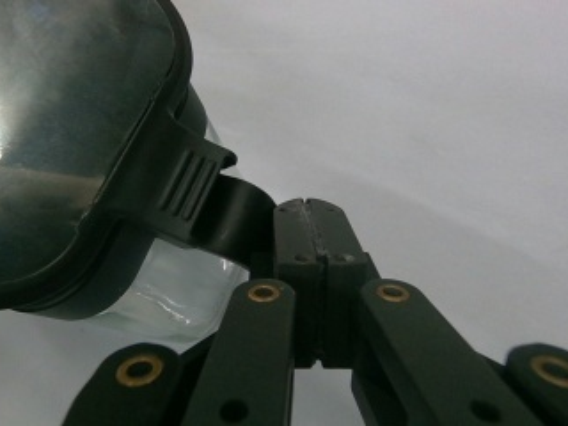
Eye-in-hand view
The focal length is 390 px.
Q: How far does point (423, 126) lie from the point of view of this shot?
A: 6.8 inches
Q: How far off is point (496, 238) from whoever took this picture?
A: 5.7 inches
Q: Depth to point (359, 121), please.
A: 7.1 inches
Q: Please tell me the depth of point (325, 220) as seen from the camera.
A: 3.8 inches
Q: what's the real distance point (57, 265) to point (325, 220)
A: 2.5 inches
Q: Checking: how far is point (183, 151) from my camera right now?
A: 3.2 inches
